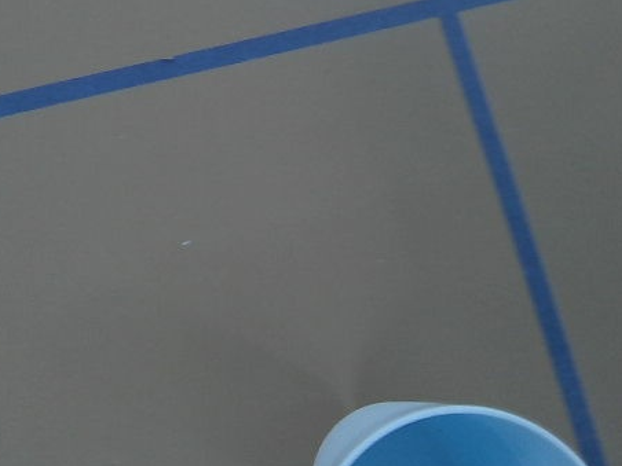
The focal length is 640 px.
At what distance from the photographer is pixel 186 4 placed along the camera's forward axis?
28.8 cm

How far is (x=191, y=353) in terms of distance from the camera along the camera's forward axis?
0.268 meters

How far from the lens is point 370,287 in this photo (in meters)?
0.284

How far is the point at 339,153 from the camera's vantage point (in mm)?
290

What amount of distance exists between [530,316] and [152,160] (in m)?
0.182

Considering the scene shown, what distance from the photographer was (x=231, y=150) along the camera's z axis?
0.282m

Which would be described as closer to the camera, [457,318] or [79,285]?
[79,285]

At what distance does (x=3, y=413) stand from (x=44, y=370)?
0.90 inches

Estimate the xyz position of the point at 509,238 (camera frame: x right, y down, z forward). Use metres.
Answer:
(0.090, 0.002, 0.298)

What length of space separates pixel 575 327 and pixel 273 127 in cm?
16.4

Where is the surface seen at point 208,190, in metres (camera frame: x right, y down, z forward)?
(-0.045, -0.019, 0.278)

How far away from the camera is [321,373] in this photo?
0.276 m

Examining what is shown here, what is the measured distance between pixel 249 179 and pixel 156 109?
52mm

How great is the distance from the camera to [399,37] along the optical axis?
0.303 meters

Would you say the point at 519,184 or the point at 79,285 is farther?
the point at 519,184

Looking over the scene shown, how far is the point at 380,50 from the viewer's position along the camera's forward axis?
0.301m

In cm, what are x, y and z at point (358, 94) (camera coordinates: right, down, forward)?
(2.2, -6.4, 29.6)

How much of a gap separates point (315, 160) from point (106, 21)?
0.372 feet

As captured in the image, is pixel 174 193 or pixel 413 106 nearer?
pixel 174 193

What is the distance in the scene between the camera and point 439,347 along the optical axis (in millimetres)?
286
